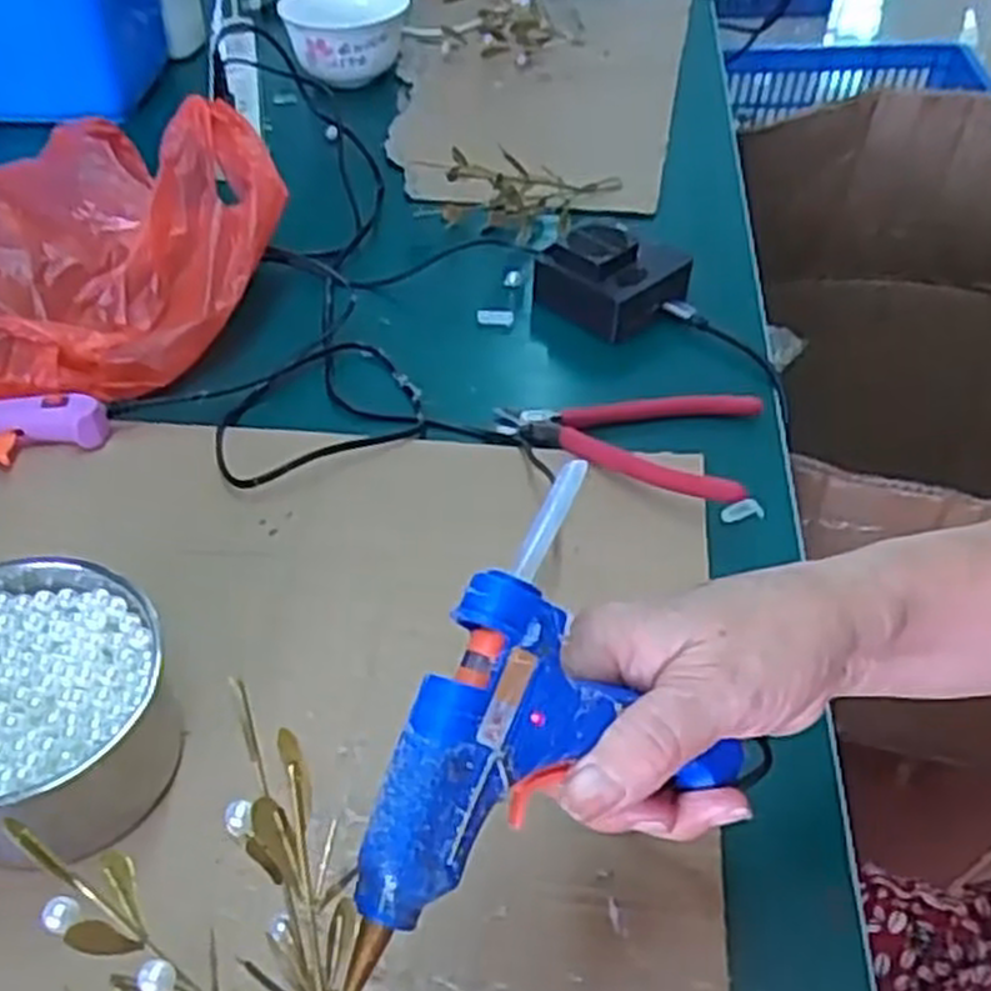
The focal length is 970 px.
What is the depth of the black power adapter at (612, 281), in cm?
62.8
